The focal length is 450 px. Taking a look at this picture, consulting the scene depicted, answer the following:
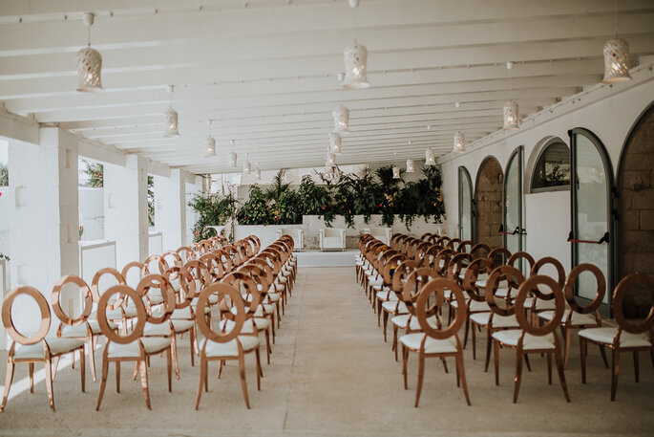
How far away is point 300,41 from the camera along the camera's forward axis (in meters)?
4.23

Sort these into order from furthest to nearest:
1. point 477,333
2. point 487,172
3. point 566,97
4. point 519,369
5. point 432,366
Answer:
point 487,172 > point 566,97 > point 477,333 > point 432,366 > point 519,369

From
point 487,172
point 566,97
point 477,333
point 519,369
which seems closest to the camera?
point 519,369

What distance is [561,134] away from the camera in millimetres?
7402

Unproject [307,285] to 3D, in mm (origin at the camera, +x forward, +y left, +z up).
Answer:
(9508, 408, -1427)

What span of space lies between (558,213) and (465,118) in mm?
2290

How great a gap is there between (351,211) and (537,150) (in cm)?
768

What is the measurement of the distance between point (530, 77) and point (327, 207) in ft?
32.7

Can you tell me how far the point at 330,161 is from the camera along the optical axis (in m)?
9.84

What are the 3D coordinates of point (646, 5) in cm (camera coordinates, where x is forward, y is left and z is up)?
(375, -269, 179)

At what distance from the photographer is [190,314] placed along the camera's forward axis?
4.84 meters

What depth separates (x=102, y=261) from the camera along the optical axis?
27.2ft

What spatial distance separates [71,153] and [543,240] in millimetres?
8041

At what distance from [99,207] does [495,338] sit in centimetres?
1349

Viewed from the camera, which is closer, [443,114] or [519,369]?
[519,369]

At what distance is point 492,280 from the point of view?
3.98 metres

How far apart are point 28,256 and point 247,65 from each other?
4175 mm

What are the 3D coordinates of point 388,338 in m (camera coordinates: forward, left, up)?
(5.38, -0.74, -1.44)

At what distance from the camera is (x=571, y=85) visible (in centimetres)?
582

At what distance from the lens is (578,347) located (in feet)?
16.0

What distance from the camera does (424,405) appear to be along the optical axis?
11.4 feet

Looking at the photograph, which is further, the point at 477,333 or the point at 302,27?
the point at 477,333

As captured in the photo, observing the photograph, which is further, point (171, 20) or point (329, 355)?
point (329, 355)
